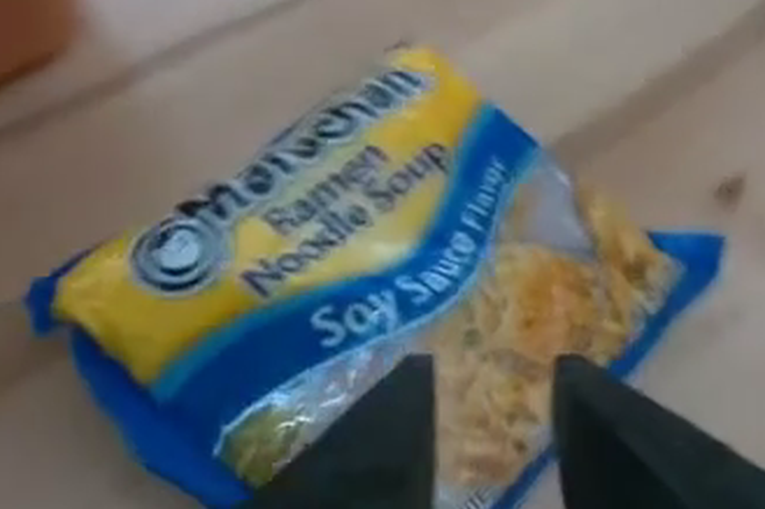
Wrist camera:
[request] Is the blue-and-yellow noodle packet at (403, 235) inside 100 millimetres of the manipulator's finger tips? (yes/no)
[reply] Yes.
